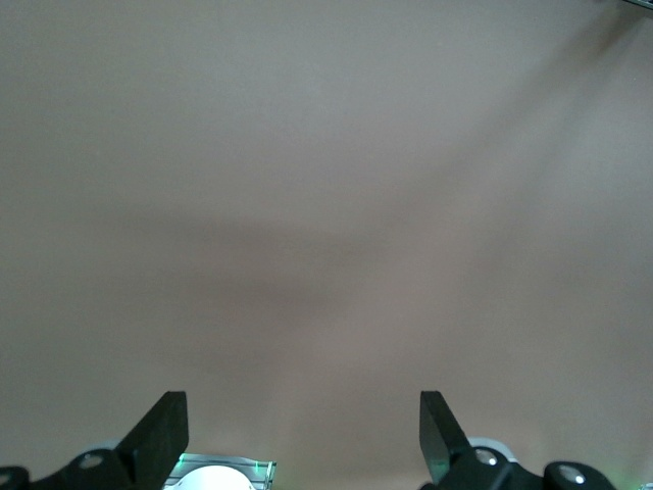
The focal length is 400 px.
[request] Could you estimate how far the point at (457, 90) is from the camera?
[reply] 60 centimetres
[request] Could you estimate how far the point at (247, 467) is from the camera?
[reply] 72 centimetres
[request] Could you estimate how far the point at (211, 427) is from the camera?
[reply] 69 centimetres
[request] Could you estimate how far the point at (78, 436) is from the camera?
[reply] 66 centimetres
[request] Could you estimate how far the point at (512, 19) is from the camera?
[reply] 58 centimetres
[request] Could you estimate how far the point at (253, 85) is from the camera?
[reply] 56 centimetres
